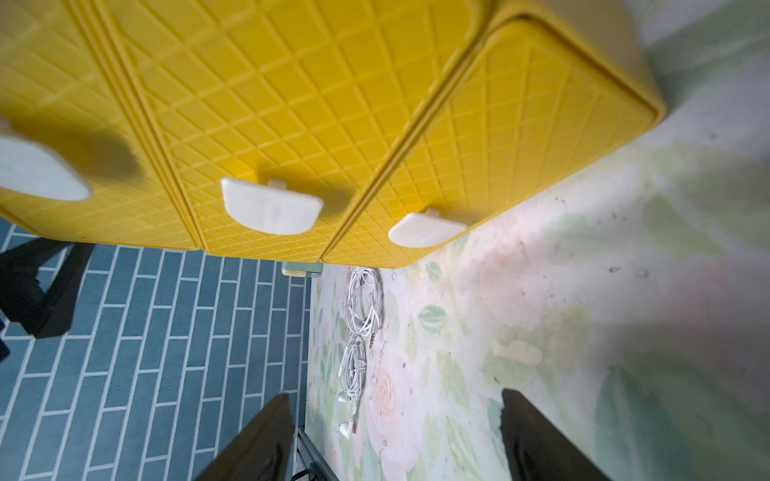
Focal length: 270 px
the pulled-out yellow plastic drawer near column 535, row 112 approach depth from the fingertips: 3 centimeters
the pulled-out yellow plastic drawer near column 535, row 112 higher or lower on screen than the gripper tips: higher
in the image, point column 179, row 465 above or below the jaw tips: below
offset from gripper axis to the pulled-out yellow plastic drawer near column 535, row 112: right 4 centimeters, up 9 centimeters
